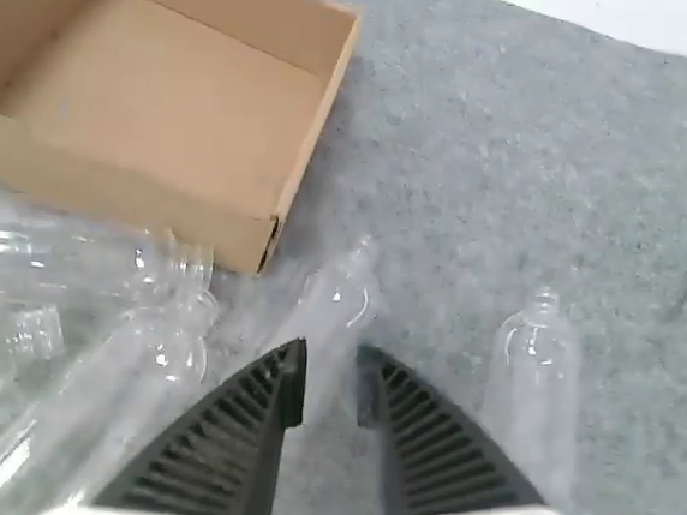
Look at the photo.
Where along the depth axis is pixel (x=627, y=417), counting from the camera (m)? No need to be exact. About 0.28m.
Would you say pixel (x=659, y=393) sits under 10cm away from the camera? No.
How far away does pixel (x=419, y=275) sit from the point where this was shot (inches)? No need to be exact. About 12in.
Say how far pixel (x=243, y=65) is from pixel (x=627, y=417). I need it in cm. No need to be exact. About 31cm.
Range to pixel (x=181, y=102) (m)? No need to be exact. About 0.33m.
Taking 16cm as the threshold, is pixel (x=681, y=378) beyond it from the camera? Yes.
